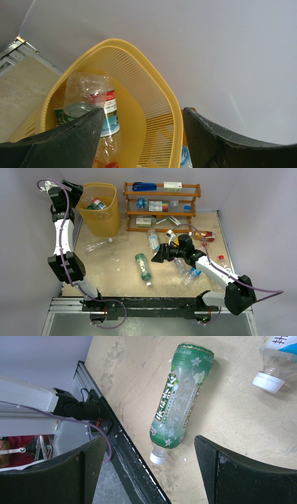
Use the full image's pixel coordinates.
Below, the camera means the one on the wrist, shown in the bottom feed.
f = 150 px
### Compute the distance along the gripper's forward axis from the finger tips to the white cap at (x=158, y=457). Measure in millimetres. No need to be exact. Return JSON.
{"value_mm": 48}

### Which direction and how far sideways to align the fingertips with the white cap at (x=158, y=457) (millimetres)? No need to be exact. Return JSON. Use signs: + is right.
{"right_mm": 15}

